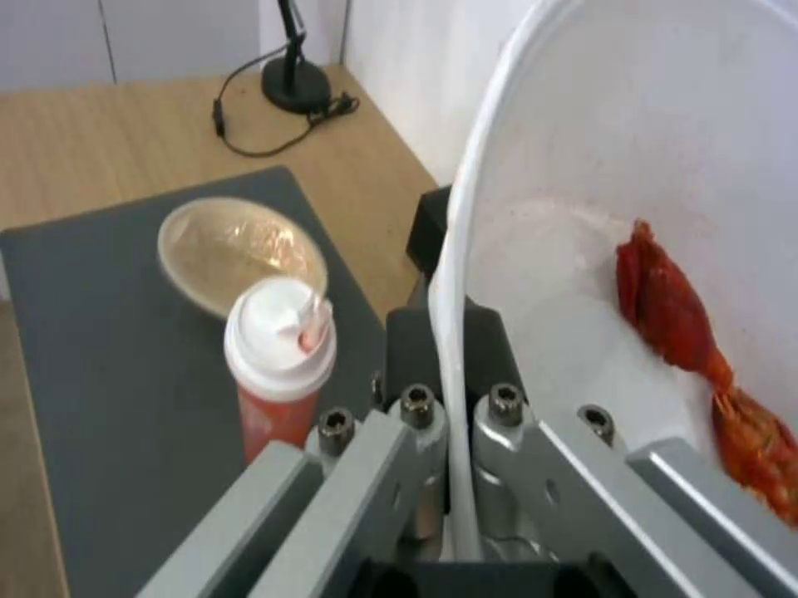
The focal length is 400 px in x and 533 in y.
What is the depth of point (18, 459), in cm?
104.2
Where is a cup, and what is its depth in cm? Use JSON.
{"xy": [281, 343], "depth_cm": 31.4}
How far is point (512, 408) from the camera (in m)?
0.092
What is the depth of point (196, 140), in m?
0.711
